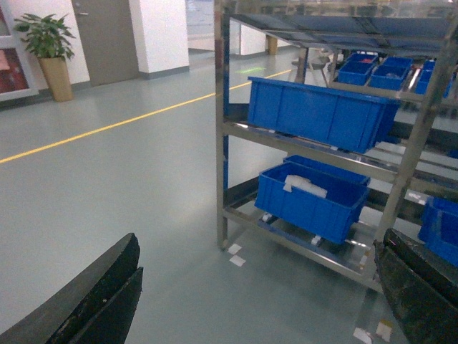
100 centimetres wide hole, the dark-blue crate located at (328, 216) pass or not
Yes
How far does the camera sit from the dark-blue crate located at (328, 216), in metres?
It's roughly 1.128 metres from the lens.
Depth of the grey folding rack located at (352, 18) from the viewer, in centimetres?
Roughly 76.4 centimetres.
